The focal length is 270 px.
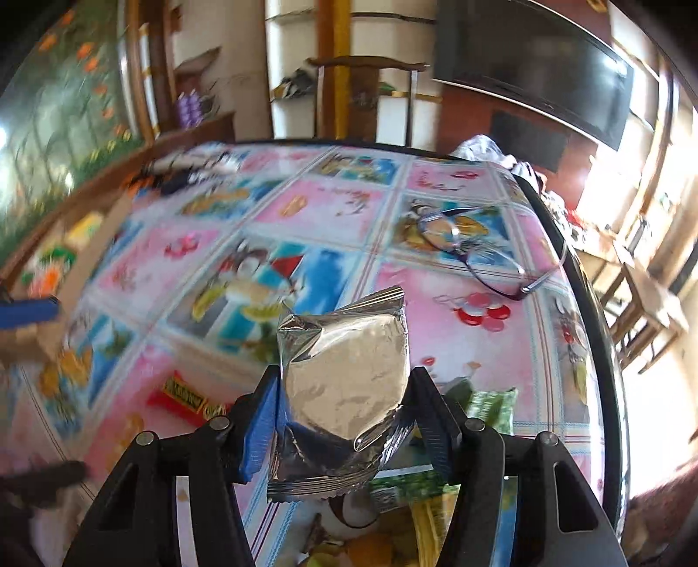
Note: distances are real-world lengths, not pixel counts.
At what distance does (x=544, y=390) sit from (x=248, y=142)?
696mm

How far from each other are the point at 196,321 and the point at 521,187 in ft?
1.67

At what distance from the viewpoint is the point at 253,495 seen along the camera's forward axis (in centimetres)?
10.9

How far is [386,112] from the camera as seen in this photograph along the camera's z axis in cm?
117.6

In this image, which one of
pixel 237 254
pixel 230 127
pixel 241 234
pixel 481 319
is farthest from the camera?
pixel 230 127

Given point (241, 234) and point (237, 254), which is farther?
point (241, 234)

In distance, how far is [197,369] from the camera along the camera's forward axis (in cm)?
15.8

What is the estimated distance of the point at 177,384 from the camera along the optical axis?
0.15 metres

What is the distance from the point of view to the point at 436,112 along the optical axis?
1126 mm

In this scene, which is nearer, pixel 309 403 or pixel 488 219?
pixel 309 403

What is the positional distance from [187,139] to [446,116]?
4.609 feet

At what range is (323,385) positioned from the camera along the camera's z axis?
0.10 meters

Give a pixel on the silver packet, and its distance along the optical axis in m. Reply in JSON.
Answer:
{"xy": [344, 374], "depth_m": 0.105}

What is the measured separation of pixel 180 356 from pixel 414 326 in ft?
0.56

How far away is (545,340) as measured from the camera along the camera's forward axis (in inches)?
6.26

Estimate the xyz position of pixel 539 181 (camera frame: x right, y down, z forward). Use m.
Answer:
(1.108, -0.679, 1.112)

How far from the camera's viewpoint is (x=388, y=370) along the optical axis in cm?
10.7

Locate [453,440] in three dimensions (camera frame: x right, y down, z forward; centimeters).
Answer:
(3.2, 4.1, 6.7)
